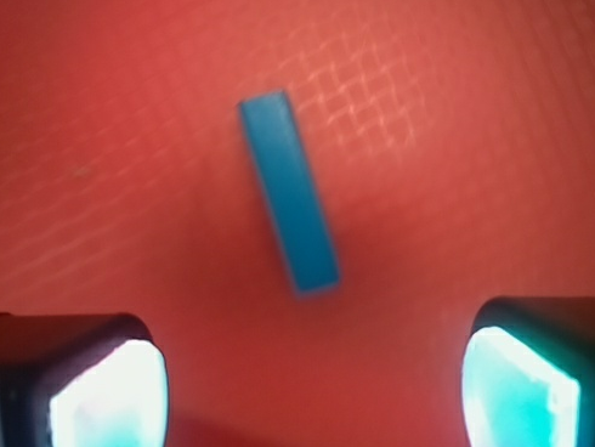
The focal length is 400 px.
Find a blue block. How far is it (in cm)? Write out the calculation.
Location: (288, 191)
Endpoints: (260, 97), (321, 290)
Apparent size = √((321 - 260)² + (290 - 97)²) = 202 px
Physical size ≈ 6.8 cm
Depth = focal length · physical size / apparent size = 400 · 6.8 / 202 = 13.5 cm
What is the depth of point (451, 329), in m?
0.162
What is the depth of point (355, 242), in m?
0.158
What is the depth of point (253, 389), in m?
0.163
